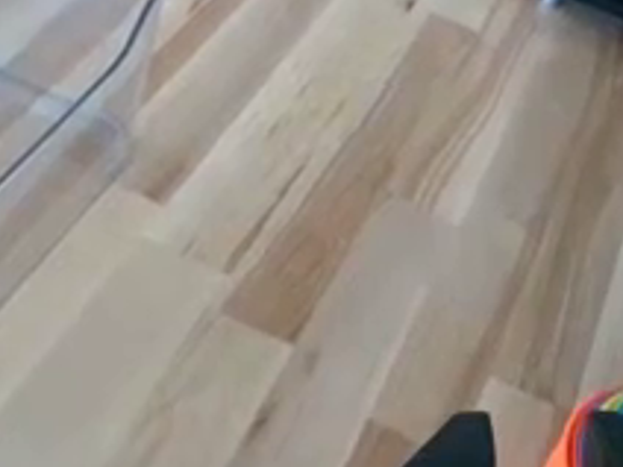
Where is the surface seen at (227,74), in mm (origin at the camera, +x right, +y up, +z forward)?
(-45, 89, 561)

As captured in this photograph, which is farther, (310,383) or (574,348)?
(574,348)

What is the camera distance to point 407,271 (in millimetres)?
485

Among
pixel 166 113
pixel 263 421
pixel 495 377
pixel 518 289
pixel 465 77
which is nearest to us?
pixel 263 421

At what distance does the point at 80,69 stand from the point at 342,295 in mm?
196

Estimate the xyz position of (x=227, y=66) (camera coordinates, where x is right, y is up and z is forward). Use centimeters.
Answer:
(-4.5, 9.5, 56.5)

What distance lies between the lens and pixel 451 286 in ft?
1.585

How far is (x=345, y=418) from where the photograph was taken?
1.384 feet

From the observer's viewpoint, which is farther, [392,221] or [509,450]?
[392,221]

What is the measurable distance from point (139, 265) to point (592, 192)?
262mm

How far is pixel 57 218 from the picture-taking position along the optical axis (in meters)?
0.473

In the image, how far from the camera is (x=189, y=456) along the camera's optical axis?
40.0 centimetres

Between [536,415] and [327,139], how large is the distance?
7.75 inches

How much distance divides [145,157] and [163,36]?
0.098 meters

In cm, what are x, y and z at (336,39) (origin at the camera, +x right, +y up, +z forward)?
(1.8, 11.9, 60.0)

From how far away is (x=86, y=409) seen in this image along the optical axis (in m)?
0.408

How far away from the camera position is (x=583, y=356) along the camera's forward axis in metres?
0.466

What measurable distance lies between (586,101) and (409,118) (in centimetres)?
12.9

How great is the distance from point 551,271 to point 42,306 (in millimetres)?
253

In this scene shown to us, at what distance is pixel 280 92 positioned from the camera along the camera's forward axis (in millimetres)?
559

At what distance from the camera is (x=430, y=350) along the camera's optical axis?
0.454 metres

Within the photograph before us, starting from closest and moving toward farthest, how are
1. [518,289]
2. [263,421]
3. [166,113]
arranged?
[263,421]
[518,289]
[166,113]

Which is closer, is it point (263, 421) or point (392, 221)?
point (263, 421)
